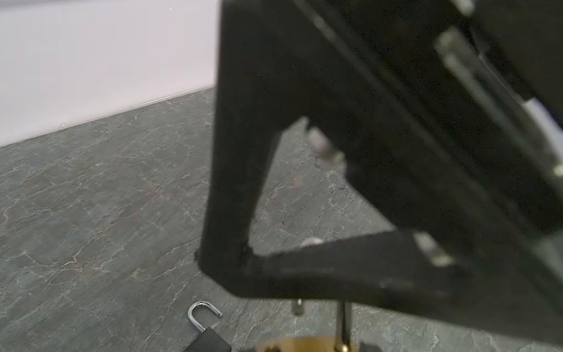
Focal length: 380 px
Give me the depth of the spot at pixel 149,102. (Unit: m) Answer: 0.676 metres
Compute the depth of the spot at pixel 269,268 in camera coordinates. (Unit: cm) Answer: 8.8 centimetres
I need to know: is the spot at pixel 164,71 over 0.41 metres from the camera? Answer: Yes
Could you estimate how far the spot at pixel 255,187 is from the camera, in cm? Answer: 7.2 centimetres
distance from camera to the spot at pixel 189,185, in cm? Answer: 51.1 centimetres
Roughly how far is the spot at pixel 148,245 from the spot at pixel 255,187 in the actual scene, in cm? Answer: 39.3 centimetres
